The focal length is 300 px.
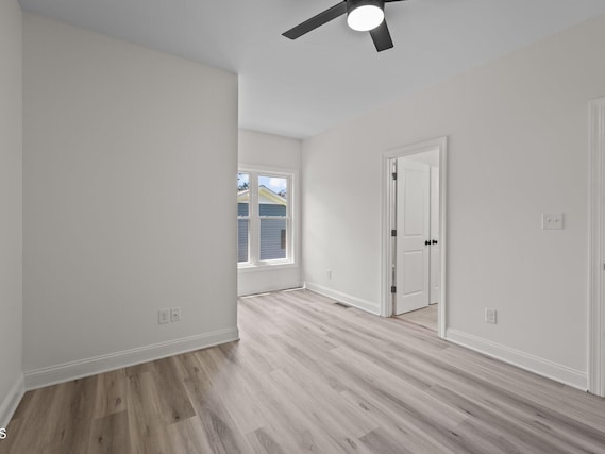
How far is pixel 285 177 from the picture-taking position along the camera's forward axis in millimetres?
5235

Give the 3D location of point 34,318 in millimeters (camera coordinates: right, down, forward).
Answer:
(-1913, 655, 2226)

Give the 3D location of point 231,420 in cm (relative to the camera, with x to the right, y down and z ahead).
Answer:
(-42, 116, 183)

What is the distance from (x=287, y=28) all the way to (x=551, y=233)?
257cm

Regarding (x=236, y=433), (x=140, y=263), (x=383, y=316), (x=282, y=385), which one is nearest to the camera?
(x=236, y=433)

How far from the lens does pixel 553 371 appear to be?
223 centimetres

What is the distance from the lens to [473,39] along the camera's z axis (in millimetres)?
2351

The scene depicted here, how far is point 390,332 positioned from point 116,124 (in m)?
3.24

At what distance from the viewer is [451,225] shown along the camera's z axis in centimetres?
296

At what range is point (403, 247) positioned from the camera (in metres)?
3.87

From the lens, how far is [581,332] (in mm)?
2117

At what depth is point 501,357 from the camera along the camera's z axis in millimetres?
2546

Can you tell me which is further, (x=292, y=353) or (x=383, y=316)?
(x=383, y=316)

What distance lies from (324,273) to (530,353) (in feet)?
9.37

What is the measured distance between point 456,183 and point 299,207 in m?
2.84

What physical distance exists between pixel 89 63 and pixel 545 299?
13.1 feet

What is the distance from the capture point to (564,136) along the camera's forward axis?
7.20 ft

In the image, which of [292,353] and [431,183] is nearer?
[292,353]

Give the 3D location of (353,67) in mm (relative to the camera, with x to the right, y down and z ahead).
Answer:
(490, -1513, 2855)

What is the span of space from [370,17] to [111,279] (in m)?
2.66

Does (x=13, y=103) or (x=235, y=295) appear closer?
(x=13, y=103)

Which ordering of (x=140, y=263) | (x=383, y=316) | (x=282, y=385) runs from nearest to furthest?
(x=282, y=385), (x=140, y=263), (x=383, y=316)

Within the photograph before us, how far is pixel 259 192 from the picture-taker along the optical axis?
4.97 m
